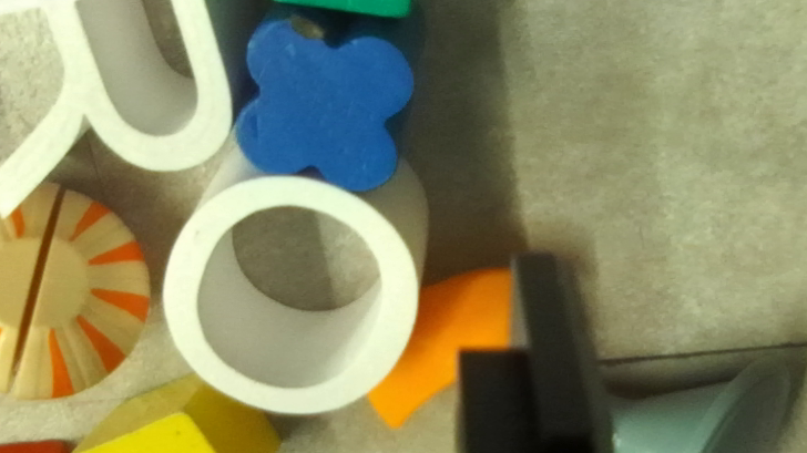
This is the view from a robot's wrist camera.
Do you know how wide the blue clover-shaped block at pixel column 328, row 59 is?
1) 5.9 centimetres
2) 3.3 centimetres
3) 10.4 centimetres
2)
